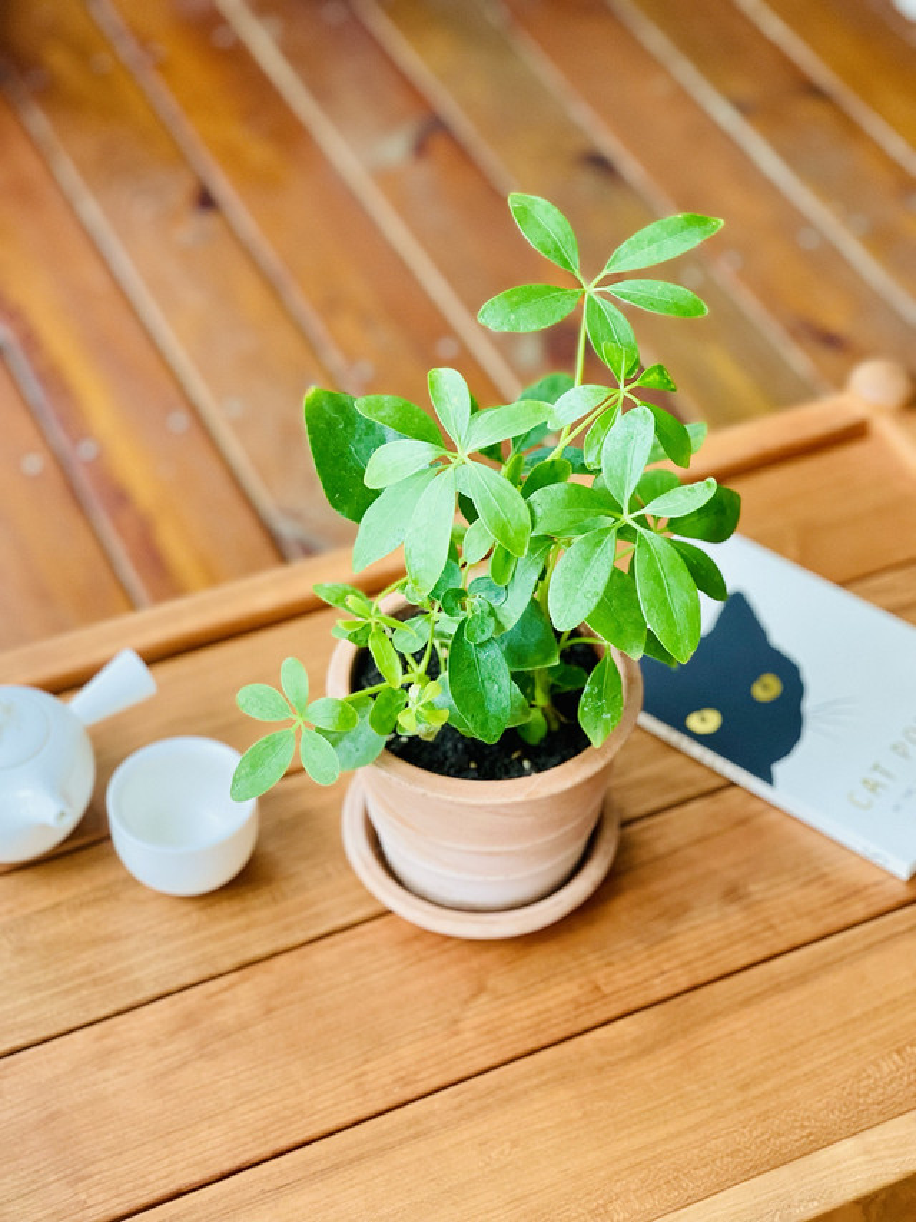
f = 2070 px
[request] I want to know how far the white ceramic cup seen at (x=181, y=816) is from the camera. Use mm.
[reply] 1002 mm.
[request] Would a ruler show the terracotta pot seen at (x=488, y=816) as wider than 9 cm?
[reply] Yes.
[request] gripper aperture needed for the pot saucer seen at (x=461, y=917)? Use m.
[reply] 0.117 m.
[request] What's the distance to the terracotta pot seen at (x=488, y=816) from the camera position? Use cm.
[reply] 89.3 cm.
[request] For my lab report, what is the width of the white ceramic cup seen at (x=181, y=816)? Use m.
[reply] 0.071 m.
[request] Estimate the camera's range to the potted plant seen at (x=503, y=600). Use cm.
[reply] 83.9 cm.
